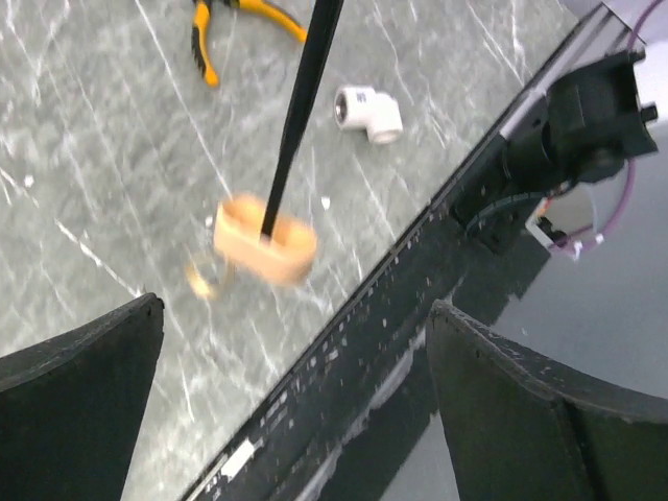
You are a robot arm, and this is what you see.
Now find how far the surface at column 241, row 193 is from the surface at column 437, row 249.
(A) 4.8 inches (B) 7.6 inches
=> B
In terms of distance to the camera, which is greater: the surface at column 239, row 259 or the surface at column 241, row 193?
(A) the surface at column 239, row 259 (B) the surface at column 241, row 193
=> B
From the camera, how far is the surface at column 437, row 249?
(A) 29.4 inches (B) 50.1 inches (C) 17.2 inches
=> C
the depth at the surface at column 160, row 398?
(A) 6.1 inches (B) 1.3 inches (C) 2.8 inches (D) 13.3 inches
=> D
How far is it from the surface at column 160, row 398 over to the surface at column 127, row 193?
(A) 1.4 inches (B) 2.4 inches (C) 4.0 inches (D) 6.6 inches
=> D
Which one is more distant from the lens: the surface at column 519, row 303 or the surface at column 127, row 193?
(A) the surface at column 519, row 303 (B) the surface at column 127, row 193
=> A
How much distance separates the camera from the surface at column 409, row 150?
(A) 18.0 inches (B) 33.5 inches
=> A
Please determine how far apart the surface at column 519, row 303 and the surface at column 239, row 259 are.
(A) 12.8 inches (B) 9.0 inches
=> A
